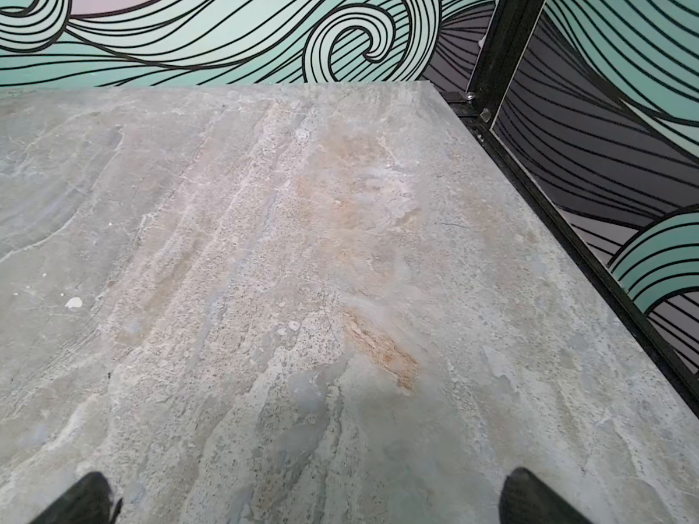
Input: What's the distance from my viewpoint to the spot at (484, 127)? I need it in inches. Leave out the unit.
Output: 17.4
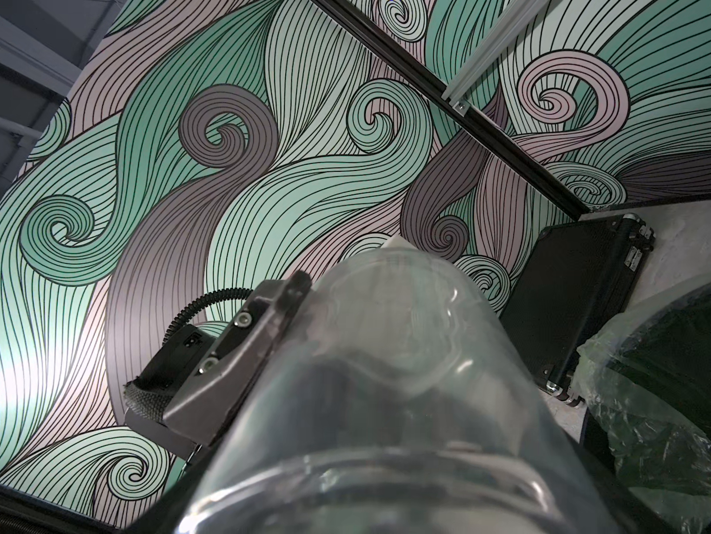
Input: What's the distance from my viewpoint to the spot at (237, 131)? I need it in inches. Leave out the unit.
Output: 23.7
